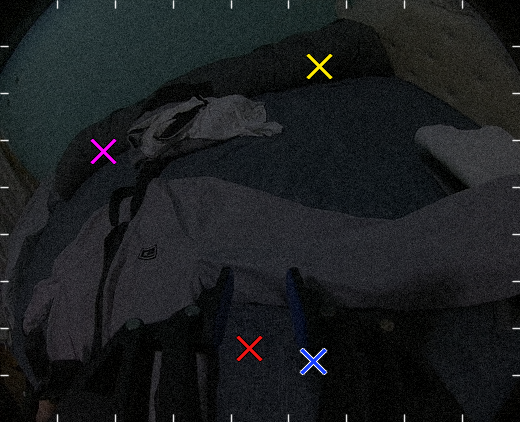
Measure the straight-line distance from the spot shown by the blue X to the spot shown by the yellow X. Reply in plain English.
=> The vector from the spot shown by the blue X to the spot shown by the yellow X has a length of 0.72m.
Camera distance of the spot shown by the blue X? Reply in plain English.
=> The spot shown by the blue X is at a depth of 0.15m.
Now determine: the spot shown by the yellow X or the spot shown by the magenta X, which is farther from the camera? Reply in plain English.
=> Seen from the camera, of the spot shown by the yellow X and the spot shown by the magenta X the further one is the spot shown by the magenta X.
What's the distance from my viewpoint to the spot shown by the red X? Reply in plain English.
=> Looking through the camera, the spot shown by the red X is about 0.18m away.
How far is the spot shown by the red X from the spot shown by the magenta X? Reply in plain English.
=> Measured point to point, the spot shown by the red X and the spot shown by the magenta X are 0.94m apart.
